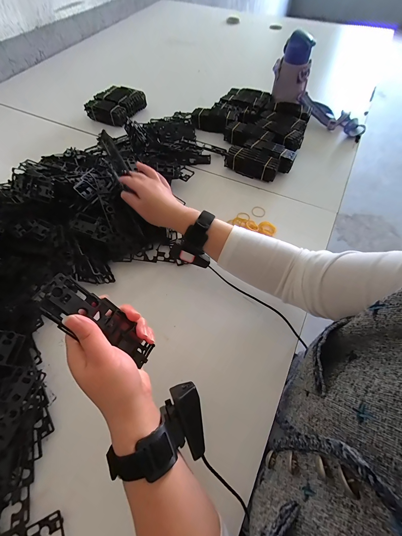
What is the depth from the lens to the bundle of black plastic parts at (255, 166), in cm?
57.5
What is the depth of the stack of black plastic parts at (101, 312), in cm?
24.5
